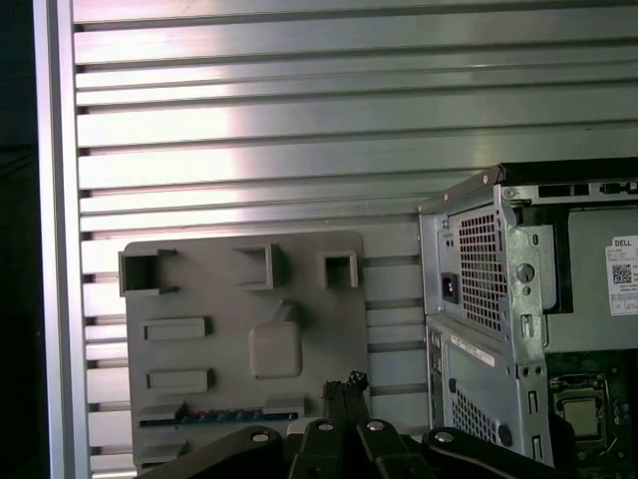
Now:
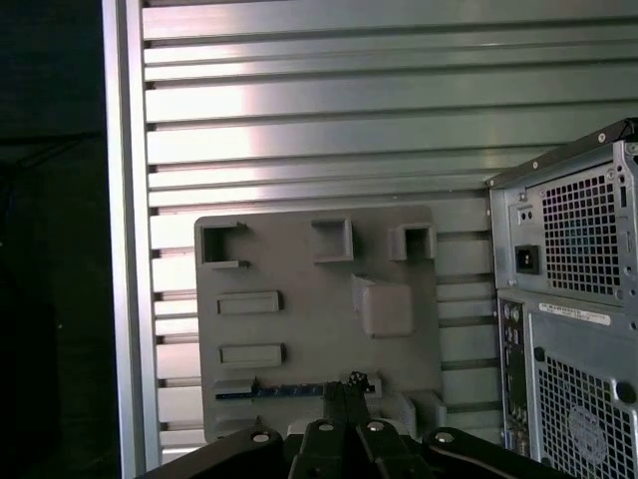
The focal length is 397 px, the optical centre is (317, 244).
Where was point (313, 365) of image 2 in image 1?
[241, 390]
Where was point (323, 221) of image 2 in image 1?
[243, 249]
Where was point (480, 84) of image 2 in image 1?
[413, 108]
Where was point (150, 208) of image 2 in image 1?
[81, 232]
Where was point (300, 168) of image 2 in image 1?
[231, 193]
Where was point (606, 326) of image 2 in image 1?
[492, 367]
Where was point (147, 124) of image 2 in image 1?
[79, 148]
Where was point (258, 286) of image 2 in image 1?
[187, 312]
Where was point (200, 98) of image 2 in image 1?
[133, 123]
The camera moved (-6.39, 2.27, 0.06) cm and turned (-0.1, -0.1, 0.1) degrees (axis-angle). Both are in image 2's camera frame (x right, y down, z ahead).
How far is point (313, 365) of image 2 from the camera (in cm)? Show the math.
Same point in image 1: (241, 390)
Lens distortion: small
Corrected for the turn = (241, 390) rotated by (0.1, 0.1, -0.1) degrees = (242, 389)
Disparity in x = 242 - 313 = -71 px
Pixels from centre = 242 - 317 = -75 px
Depth = (focal length * move right - pixels from centre * move ahead) / disparity = (397 * (-6.39) - (-75) * 0.06) / (-71) = (-2536.83 - (-4.5)) / (-71) = -2532.33 / (-71) = 35.7 cm
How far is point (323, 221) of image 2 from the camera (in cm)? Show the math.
Same point in image 1: (243, 249)
Lens distortion: small
Corrected for the turn = (243, 249) rotated by (0.1, 0.1, -0.1) degrees = (244, 248)
Disparity in x = 244 - 323 = -79 px
Pixels from centre = 244 - 317 = -73 px
Depth = (focal length * move right - pixels from centre * move ahead) / disparity = (397 * (-6.39) - (-73) * 0.06) / (-79) = (-2536.83 - (-4.38)) / (-79) = -2532.45 / (-79) = 32.1 cm
